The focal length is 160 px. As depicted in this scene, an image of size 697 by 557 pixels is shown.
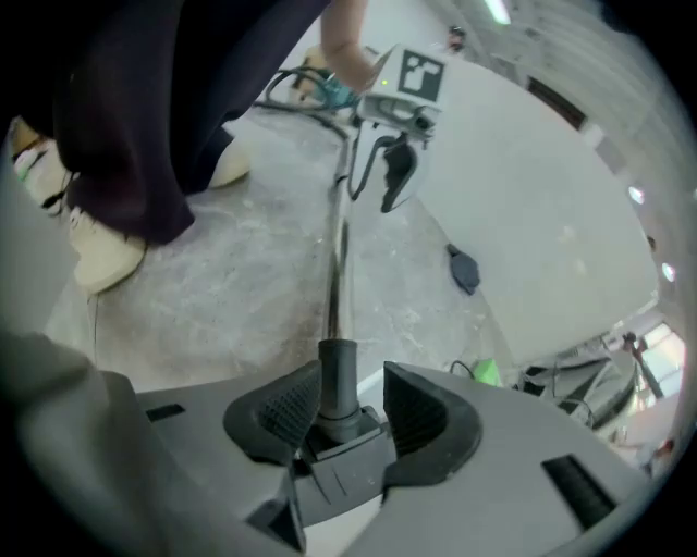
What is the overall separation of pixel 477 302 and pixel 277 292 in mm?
548

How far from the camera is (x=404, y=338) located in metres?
0.25

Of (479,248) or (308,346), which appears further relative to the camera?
(479,248)

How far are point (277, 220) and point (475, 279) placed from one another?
55.0 cm

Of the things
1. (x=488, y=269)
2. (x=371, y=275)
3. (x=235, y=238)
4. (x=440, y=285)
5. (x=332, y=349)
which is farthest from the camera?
(x=488, y=269)

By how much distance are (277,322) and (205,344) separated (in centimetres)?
8.5

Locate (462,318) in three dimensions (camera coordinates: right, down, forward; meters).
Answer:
(0.279, 0.092, 0.359)

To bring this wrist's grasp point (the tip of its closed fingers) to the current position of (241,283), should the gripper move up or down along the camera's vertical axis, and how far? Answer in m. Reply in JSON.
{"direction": "up", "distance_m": 0.050}

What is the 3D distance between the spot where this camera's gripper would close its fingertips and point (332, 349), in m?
0.03

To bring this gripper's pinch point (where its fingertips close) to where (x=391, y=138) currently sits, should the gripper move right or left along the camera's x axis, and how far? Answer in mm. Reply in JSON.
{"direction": "right", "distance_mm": 59}

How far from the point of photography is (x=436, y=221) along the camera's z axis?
1.894ft

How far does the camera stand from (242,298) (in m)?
0.18

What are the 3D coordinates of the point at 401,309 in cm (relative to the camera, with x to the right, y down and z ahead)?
(9.0, 5.0, 28.1)

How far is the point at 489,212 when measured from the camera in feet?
1.36

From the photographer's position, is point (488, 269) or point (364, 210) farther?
point (488, 269)

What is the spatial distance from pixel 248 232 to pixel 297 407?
0.24m

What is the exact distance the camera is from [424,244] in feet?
1.43

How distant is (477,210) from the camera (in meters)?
0.45

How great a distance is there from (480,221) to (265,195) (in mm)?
620

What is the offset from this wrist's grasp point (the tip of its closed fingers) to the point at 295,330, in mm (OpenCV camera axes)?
(-58, 6, 82)

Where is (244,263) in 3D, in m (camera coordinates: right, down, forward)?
(-0.139, -0.023, 0.196)

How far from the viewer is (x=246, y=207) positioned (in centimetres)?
23.5

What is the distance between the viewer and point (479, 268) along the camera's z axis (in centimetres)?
48.4

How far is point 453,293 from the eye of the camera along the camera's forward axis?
39.2 centimetres

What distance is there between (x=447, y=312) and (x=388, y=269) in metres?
0.18

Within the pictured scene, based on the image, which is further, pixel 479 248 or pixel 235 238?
pixel 479 248

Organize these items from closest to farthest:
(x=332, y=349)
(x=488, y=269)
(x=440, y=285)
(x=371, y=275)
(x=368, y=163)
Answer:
(x=332, y=349) → (x=368, y=163) → (x=371, y=275) → (x=440, y=285) → (x=488, y=269)
